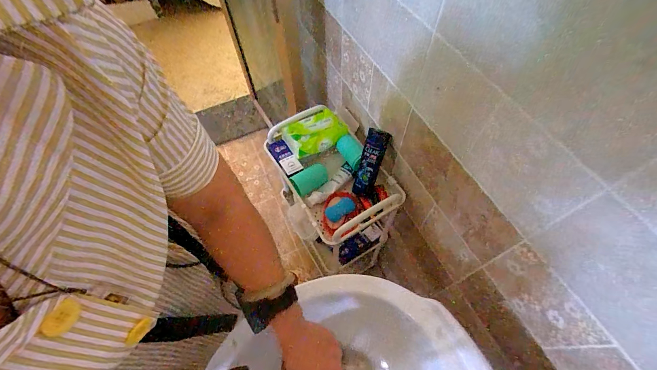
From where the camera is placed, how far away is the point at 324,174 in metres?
0.791

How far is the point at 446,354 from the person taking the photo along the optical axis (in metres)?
0.471

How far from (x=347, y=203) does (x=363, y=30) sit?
0.415 meters

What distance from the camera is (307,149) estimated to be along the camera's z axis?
2.611ft

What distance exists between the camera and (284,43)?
0.996m

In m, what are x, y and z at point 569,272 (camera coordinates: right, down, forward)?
(0.324, 0.117, 0.391)

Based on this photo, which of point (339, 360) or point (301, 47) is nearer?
point (339, 360)

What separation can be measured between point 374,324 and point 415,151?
36.6cm

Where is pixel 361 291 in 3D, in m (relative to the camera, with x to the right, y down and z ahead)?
(0.062, 0.197, 0.539)

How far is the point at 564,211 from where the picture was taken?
36.4cm

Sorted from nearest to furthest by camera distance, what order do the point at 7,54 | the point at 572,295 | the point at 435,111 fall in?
the point at 7,54 → the point at 572,295 → the point at 435,111

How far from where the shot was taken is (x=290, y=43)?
974mm

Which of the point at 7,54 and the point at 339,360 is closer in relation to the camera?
the point at 7,54

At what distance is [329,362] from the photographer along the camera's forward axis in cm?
42.2

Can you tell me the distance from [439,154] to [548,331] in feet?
1.124

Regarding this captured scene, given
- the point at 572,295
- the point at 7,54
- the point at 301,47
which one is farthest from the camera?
the point at 301,47

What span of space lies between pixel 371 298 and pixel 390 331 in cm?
6.7

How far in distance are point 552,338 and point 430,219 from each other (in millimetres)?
300

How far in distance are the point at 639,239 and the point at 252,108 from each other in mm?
1824

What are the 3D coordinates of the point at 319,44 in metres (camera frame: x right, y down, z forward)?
(-0.026, -0.424, 0.882)

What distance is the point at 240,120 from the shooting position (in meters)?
1.884

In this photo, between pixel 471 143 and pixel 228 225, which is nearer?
pixel 228 225

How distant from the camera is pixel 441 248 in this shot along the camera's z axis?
683mm
